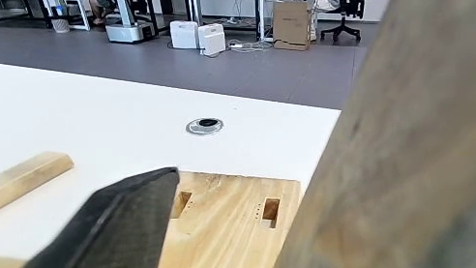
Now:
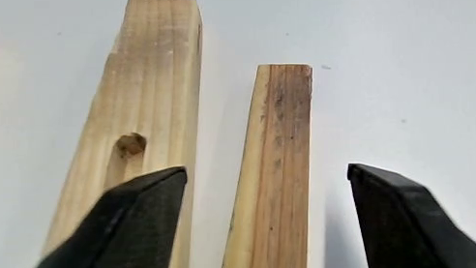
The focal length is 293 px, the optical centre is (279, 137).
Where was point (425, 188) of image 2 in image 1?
on the gripper
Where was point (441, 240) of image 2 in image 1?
on the gripper
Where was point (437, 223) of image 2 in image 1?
on the gripper
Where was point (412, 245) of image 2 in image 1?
on the gripper
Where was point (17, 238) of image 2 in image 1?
out of view
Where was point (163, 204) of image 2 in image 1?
on the gripper
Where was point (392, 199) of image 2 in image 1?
on the gripper
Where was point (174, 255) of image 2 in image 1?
on the gripper
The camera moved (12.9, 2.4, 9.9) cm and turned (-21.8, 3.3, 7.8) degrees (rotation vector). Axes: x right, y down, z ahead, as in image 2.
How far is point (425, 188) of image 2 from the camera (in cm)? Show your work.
Match in image 1: it moves with the camera, so can't triangulate
Depth by eye ≈ 7.2 cm
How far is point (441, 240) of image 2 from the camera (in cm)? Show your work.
Match in image 1: it moves with the camera, so can't triangulate
Depth by eye ≈ 5.9 cm
